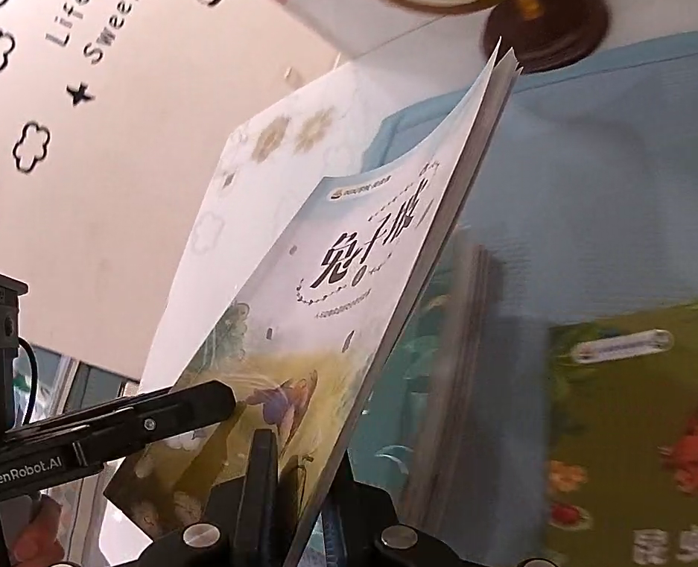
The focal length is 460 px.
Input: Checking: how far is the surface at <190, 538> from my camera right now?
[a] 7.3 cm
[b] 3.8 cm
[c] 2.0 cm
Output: a
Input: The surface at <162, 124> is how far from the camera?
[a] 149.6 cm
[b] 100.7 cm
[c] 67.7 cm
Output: a
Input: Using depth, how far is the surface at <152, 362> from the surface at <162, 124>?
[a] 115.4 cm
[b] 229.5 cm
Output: a
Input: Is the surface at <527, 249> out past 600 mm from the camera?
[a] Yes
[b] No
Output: b
